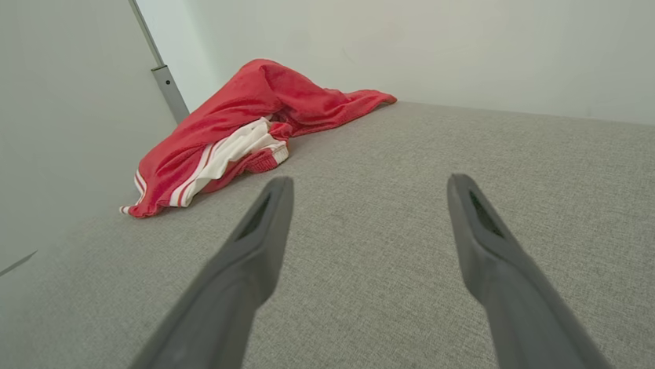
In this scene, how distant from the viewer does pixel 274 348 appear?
0.758 ft

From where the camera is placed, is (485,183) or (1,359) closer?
(485,183)

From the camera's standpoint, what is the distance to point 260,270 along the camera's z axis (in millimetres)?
89

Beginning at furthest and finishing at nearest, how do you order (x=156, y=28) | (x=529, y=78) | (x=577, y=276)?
(x=156, y=28) > (x=529, y=78) > (x=577, y=276)

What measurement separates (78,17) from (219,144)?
81.2 cm

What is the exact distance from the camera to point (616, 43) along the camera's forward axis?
0.445 meters

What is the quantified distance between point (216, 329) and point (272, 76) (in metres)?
0.416

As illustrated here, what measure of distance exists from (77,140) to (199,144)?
2.513ft

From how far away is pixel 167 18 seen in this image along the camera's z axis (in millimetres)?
1145

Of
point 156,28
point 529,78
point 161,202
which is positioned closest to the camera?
point 161,202

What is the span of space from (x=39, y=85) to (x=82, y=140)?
153 mm

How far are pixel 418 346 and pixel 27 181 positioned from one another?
3.583 feet

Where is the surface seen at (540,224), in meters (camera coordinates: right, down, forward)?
(0.137, 0.026, 0.232)

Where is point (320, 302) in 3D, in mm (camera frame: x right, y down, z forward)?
(-4, 74, 244)

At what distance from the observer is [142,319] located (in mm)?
302

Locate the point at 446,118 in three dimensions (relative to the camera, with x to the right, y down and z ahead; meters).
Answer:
(0.134, -0.074, 0.416)

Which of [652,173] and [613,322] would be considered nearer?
[613,322]

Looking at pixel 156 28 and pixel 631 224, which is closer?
pixel 631 224

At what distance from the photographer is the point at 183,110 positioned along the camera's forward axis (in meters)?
1.176

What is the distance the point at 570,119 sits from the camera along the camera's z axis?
34.3cm

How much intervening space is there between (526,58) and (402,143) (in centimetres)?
30.7

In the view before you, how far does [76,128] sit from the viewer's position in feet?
3.376

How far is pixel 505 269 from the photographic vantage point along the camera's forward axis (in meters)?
0.076
